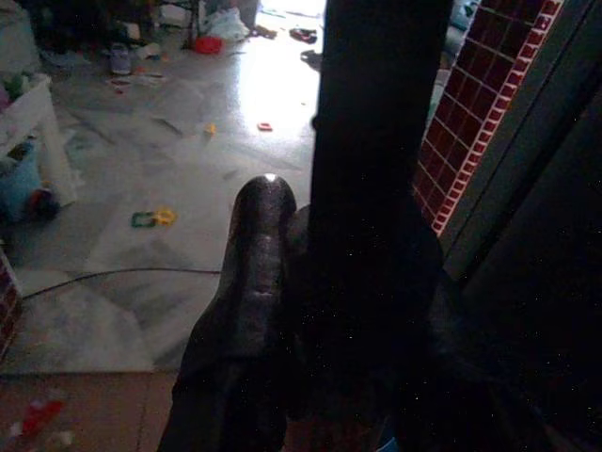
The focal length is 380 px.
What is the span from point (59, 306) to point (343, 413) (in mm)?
1064

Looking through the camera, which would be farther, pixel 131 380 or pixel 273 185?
pixel 131 380

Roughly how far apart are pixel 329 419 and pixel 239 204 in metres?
0.052

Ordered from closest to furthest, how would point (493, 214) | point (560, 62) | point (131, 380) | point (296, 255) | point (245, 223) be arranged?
point (296, 255)
point (245, 223)
point (560, 62)
point (493, 214)
point (131, 380)

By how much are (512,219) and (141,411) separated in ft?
2.702

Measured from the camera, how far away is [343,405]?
0.069 metres

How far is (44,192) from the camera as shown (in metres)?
1.137

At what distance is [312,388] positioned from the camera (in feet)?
0.221

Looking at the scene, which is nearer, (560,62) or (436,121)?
(560,62)

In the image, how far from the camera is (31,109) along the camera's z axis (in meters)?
0.953

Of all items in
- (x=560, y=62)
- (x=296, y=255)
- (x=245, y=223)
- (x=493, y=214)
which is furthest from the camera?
(x=493, y=214)

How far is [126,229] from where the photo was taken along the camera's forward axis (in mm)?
1178

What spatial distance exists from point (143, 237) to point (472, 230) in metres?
0.916

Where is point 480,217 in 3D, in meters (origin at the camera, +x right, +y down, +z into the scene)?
(0.324, -0.014, 0.696)

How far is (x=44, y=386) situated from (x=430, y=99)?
99.3 centimetres

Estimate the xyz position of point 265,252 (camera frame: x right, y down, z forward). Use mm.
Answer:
(-7, 5, 71)

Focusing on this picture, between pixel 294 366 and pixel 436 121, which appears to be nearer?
pixel 294 366

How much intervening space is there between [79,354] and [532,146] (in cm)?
99.1

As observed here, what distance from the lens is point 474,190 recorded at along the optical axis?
2.184 feet

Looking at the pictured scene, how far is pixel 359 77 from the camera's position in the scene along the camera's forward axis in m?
0.056

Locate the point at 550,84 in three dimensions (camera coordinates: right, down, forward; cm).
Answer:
(34.8, -19.8, 53.4)

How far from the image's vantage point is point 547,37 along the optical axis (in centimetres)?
51.0

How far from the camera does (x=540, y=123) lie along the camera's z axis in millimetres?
576
